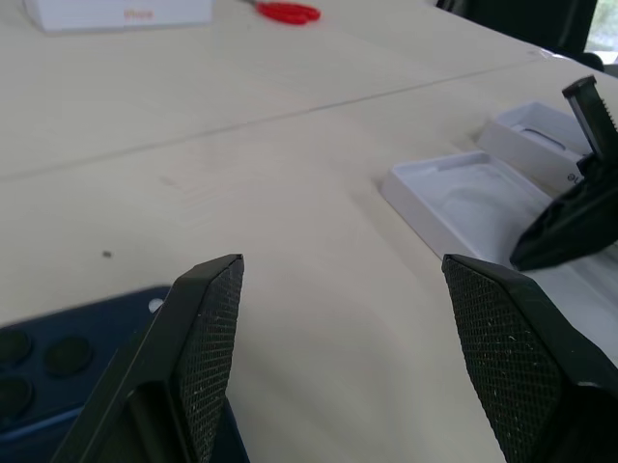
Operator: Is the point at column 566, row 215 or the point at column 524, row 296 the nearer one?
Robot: The point at column 524, row 296
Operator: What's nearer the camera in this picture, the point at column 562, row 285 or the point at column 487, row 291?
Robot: The point at column 487, row 291
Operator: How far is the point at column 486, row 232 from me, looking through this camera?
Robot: 22.9 cm
